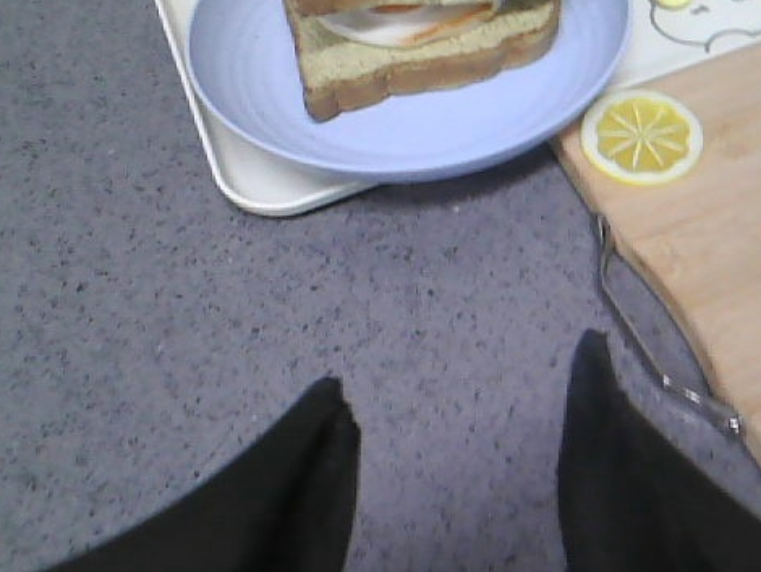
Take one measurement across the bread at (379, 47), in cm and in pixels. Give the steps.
Physical size ≈ 12.0 cm
Opposite edges: (293, 38), (528, 63)
Size in the image = √((528 - 293)² + (63 - 38)²) = 236 px
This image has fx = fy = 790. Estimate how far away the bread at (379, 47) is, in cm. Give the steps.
Depth = focal length × physical size / size in the image = 790 × 12.0 / 236 = 40.2 cm
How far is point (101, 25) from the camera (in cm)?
46.1
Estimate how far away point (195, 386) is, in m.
0.336
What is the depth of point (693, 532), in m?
0.080
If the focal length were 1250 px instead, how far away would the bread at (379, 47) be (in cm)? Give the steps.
Depth = focal length × physical size / size in the image = 1250 × 12.0 / 236 = 63.6 cm
